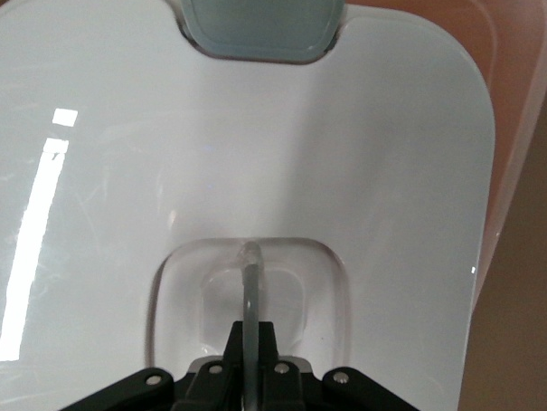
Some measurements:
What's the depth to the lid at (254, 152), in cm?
It's about 17 cm away.
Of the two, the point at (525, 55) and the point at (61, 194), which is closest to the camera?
The point at (61, 194).
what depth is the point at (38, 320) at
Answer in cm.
The depth is 17 cm.
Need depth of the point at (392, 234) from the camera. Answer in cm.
Around 19 cm.
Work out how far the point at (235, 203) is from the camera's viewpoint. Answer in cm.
17 cm from the camera.
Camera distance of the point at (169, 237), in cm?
Estimated at 17 cm.
